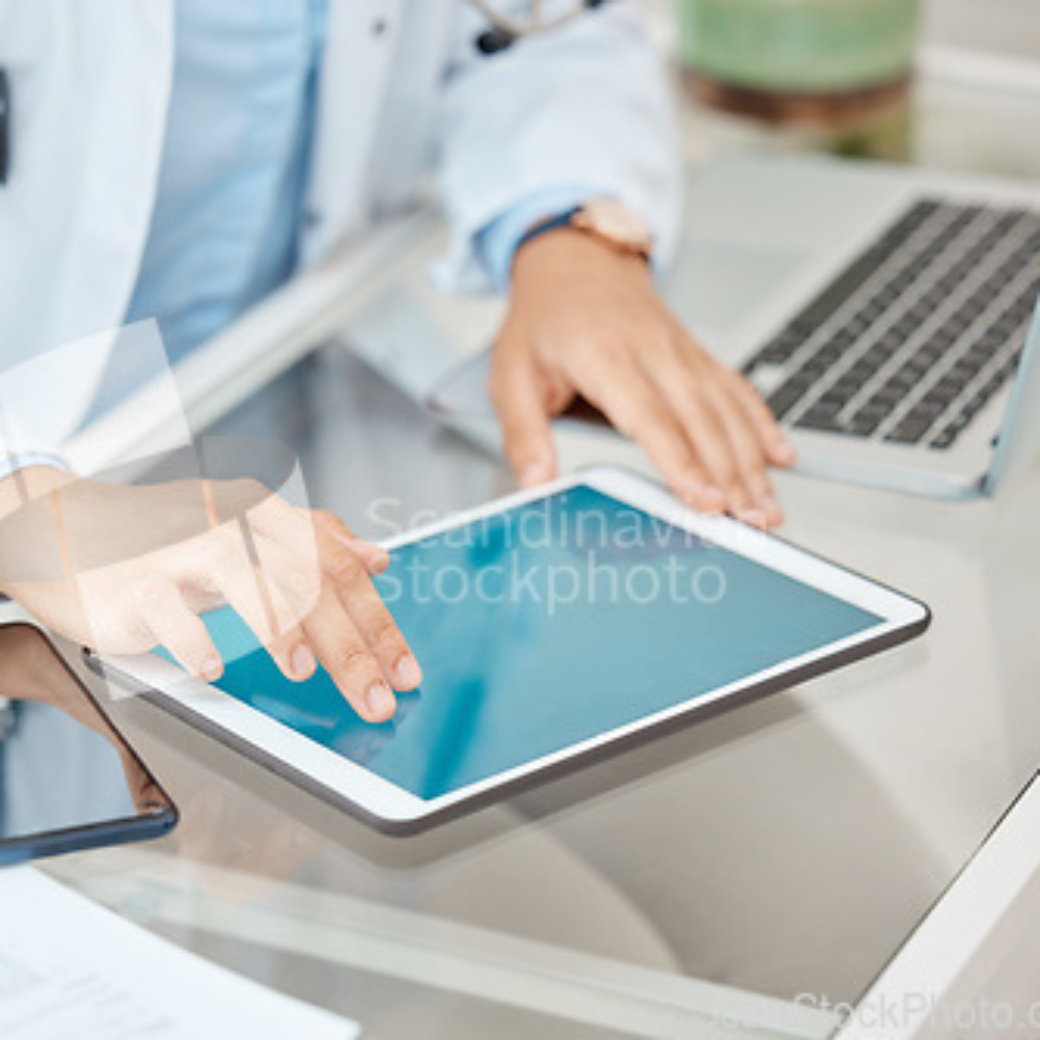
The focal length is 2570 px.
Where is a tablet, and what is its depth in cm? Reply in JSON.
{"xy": [543, 649], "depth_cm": 90.3}
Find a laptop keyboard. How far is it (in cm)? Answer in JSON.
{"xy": [913, 328], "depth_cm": 115.3}
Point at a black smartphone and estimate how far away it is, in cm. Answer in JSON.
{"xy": [4, 745], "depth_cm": 85.8}
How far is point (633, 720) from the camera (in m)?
0.859
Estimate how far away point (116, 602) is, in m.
0.902
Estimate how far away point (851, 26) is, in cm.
148.8
